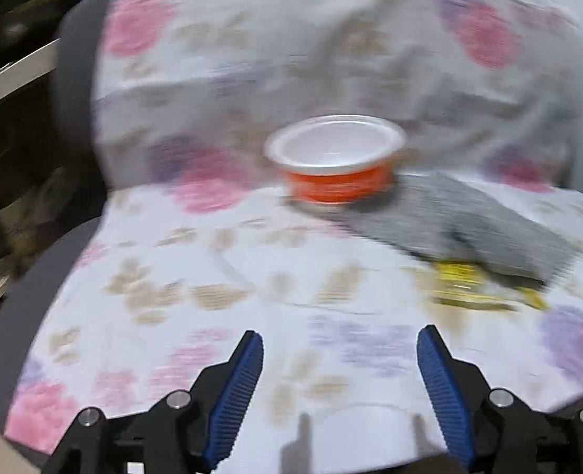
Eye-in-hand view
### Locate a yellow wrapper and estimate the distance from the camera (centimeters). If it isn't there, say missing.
482,285, 24 cm

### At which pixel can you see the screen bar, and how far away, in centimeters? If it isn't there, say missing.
missing

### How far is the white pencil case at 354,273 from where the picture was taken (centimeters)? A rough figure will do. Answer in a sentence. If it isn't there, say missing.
missing

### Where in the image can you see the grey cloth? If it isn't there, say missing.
467,229

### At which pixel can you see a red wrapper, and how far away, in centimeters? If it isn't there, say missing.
missing

